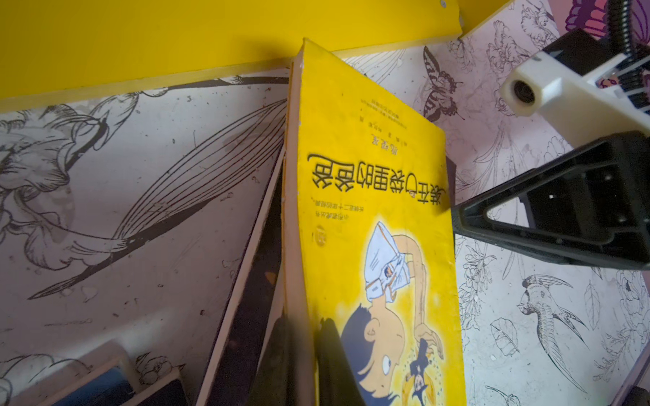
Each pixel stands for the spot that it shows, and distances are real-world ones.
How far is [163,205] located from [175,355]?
0.083 metres

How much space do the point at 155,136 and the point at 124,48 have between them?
50 mm

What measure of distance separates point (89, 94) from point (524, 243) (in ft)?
0.901

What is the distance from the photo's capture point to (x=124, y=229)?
0.133 meters

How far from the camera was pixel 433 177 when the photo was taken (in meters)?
0.192

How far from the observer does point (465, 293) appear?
10.11 inches

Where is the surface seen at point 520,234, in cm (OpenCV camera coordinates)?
(12.1, 1.8, 16.4)

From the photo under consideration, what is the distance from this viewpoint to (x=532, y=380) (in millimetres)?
285

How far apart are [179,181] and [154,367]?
0.102 meters

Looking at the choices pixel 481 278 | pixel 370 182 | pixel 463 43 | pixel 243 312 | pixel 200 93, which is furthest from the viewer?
pixel 463 43

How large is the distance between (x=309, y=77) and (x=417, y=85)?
0.186m

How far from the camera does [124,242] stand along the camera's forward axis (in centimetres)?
13.2

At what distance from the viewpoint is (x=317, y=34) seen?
0.658 ft

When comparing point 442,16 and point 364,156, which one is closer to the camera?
point 364,156

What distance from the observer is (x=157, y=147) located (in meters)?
0.146

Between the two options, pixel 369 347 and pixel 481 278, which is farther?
pixel 481 278

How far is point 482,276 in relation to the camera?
0.272 meters

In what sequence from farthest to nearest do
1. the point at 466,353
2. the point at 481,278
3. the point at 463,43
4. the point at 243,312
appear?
the point at 463,43 > the point at 481,278 > the point at 466,353 > the point at 243,312

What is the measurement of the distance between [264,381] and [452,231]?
176 millimetres

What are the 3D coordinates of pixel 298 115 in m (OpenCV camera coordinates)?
(-0.014, -0.040, 0.118)

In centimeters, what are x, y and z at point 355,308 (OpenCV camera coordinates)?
(1.3, 4.5, 11.5)

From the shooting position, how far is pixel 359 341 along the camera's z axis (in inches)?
4.41

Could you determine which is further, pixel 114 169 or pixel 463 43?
pixel 463 43
